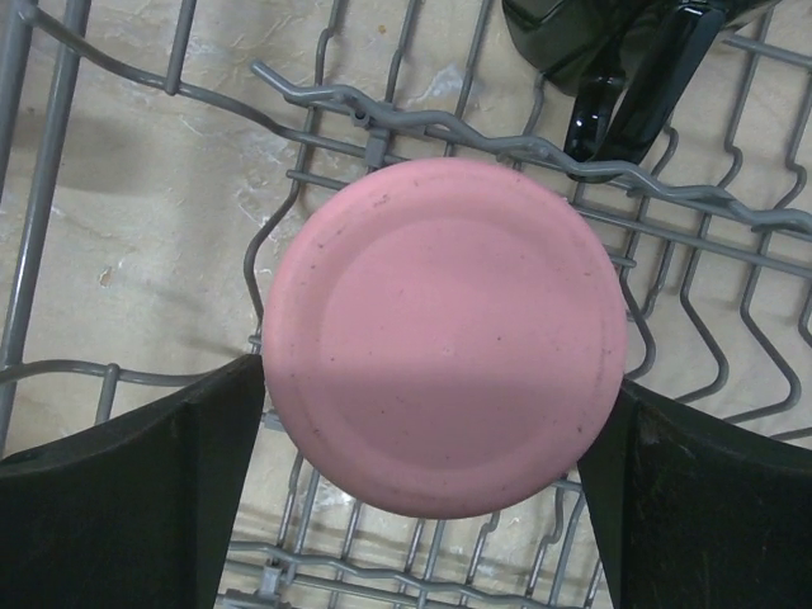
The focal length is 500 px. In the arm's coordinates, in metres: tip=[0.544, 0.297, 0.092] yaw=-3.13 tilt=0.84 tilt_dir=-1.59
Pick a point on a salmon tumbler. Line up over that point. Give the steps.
Salmon tumbler: at (444, 336)
Going straight down, the gripper lands at: (410, 364)
Gap right in the picture ≈ 0.006 m
Gap up in the picture ≈ 0.014 m
Picture right, in the arm's axes = (cos(yaw), sin(yaw)) = (cos(-3.13), sin(-3.13)) = (-1.000, -0.012)
Picture up, in the arm's axes = (-sin(yaw), cos(yaw)) = (0.012, -1.000)
Move = gap right · picture right + gap up · picture up = 0.006 · (-1.000, -0.012) + 0.014 · (0.012, -1.000) = (-0.006, -0.014) m
Goal = tip + move = (0.544, 0.297) + (-0.006, -0.014) = (0.538, 0.283) m
Distance to move = √((-0.006)² + (-0.014)²) = 0.015 m
Lined up to begin with (within 0.02 m)? 0.015 < 0.02, so yes
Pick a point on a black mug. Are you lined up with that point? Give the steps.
Black mug: at (609, 57)
Going straight down, the gripper lands at: (410, 364)
Gap right in the picture ≈ 0.067 m
Gap up in the picture ≈ 0.098 m
Picture right, in the arm's axes = (cos(yaw), sin(yaw)) = (cos(-3.13), sin(-3.13)) = (-1.000, -0.012)
Picture up, in the arm's axes = (-sin(yaw), cos(yaw)) = (0.012, -1.000)
Move = gap right · picture right + gap up · picture up = 0.067 · (-1.000, -0.012) + 0.098 · (0.012, -1.000) = (-0.066, -0.099) m
Goal = tip + move = (0.544, 0.297) + (-0.066, -0.099) = (0.478, 0.198) m
Distance to move = √((-0.066)² + (-0.099)²) = 0.119 m
Lined up (within 0.02 m)? 0.119 ≥ 0.02, so no
